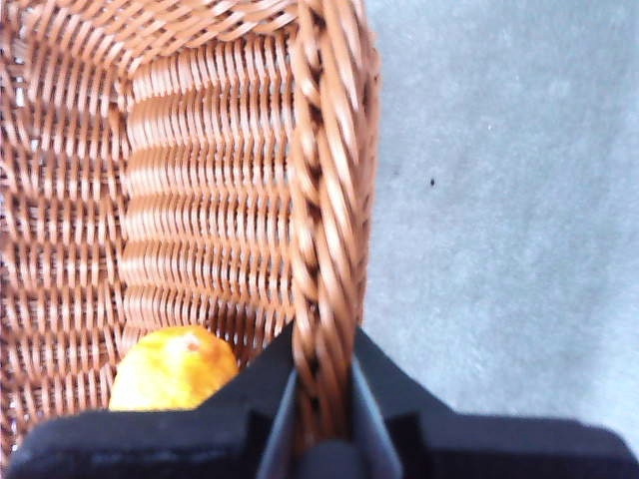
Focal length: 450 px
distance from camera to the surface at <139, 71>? around 228 millimetres
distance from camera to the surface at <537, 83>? around 259 millimetres
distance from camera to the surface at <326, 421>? around 101 millimetres
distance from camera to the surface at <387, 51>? around 302 millimetres
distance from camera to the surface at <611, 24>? around 245 millimetres
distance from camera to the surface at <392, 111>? around 295 millimetres
